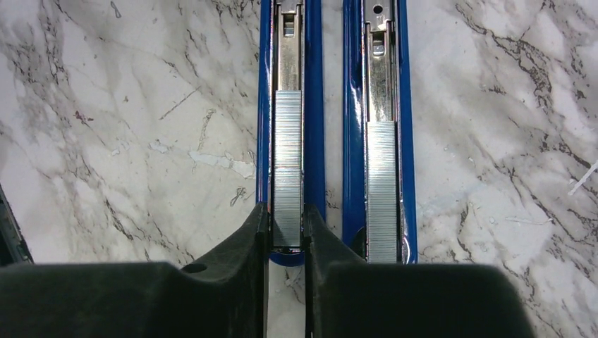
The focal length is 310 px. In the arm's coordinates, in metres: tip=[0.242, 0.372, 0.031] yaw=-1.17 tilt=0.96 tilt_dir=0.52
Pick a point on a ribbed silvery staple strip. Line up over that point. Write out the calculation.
Ribbed silvery staple strip: pixel (381, 154)
Where the gripper would land: (289, 209)
Error right in the image ≈ 0.042 m
Error up in the image ≈ 0.023 m
Image right, in the arm's axes = (cos(yaw), sin(yaw)) = (cos(-1.17), sin(-1.17)) = (0.390, -0.921)
Image up, in the arm's axes = (-sin(yaw), cos(yaw)) = (0.921, 0.390)
Move = error right * image right + error up * image up = 0.042 * (0.390, -0.921) + 0.023 * (0.921, 0.390) = (0.038, -0.030) m
Target = tip + move = (0.242, 0.372) + (0.038, -0.030) = (0.280, 0.342) m
Length of the move = sqrt(0.038^2 + (-0.030)^2) = 0.048 m
Lined up to begin with (within 0.02 m)? 0.048 >= 0.02, so no
